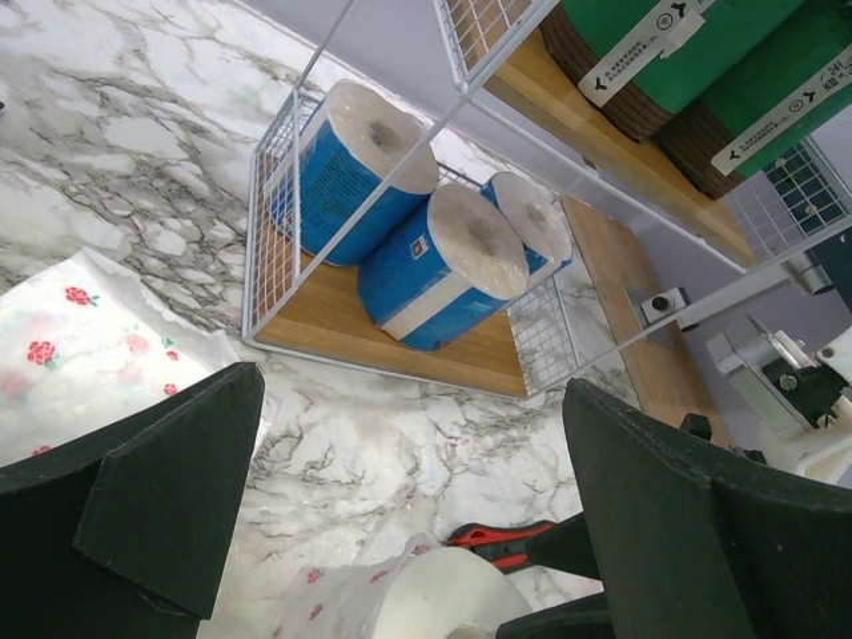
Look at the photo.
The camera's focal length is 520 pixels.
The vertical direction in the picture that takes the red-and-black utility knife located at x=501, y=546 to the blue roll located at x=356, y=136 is up.
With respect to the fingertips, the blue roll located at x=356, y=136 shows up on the left side of the frame.
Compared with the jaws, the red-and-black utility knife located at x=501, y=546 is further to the right in the image.
